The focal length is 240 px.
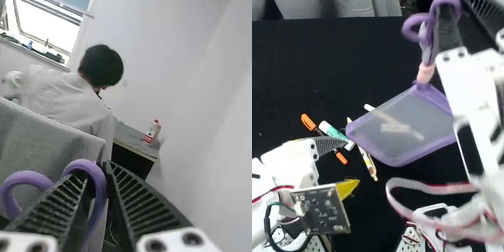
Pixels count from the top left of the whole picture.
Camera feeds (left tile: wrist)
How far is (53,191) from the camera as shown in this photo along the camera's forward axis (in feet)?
0.33

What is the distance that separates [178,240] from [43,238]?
4.2cm

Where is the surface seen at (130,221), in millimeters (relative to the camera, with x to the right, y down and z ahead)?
(2, 35, 87)

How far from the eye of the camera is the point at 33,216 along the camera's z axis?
0.09 m

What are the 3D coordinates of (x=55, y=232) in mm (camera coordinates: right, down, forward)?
(-24, 37, 82)

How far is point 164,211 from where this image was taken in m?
0.09

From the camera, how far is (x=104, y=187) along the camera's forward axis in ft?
0.38

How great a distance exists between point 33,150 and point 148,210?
1.913 feet

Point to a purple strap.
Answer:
(22, 181)

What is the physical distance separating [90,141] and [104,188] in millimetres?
523

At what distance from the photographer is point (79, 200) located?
9.8 centimetres

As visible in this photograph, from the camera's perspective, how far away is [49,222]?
0.280ft

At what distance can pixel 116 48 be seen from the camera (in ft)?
7.00

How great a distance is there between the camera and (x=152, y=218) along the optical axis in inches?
3.46
